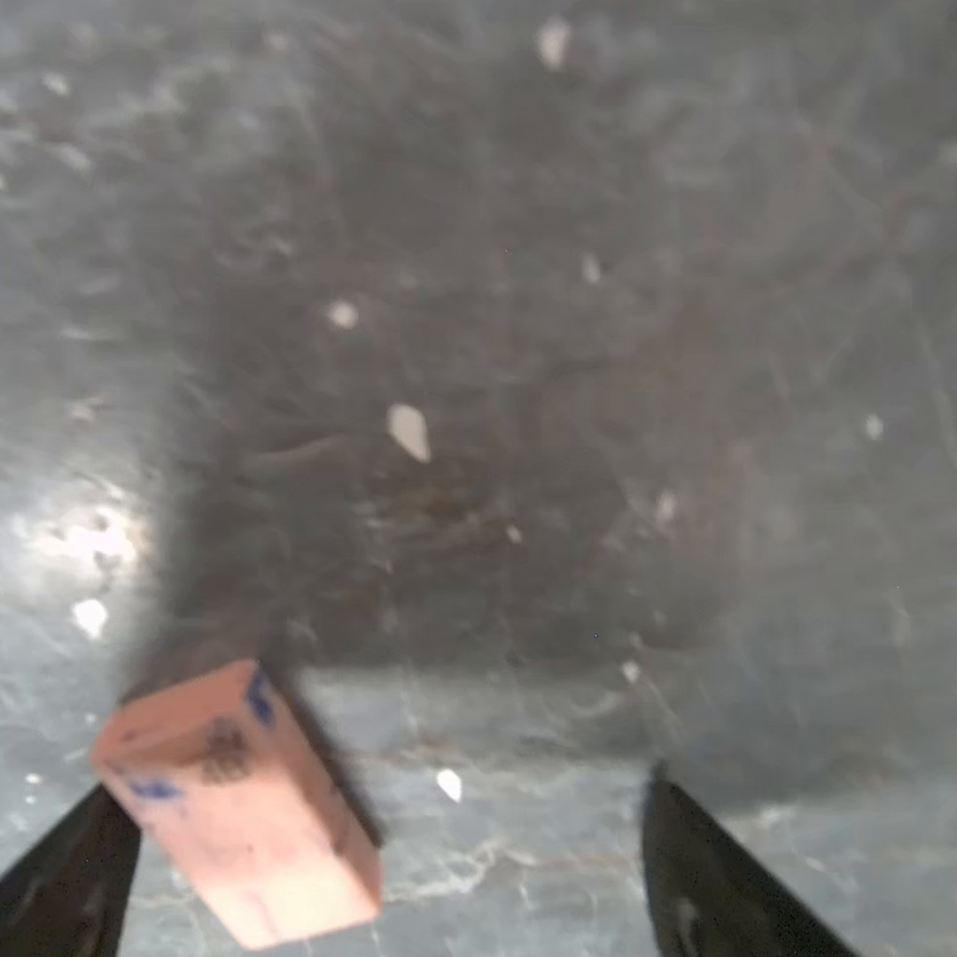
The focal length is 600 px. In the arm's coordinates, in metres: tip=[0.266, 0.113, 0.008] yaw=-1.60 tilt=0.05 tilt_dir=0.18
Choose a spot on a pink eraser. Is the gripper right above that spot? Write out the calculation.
Pink eraser: pixel (239, 821)
Where the gripper would land: (403, 791)
Offset right in the picture ≈ -0.024 m
Offset up in the picture ≈ 0.005 m (measured parallel to the ground, though from here the point appears below the landing spot)
Picture right, in the arm's axes = (cos(yaw), sin(yaw)) = (cos(-1.60), sin(-1.60)) = (-0.029, -1.000)
Picture up, in the arm's axes = (-sin(yaw), cos(yaw)) = (1.000, -0.029)
Move = offset right * picture right + offset up * picture up = -0.024 * (-0.029, -1.000) + 0.005 * (1.000, -0.029) = (0.006, 0.024) m
New position = tip + move = (0.266, 0.113) + (0.006, 0.024) = (0.272, 0.137) m
Distance to move = sqrt(0.006^2 + 0.024^2) = 0.025 m
Lined up (within 0.02 m)? 0.025 >= 0.02, so no
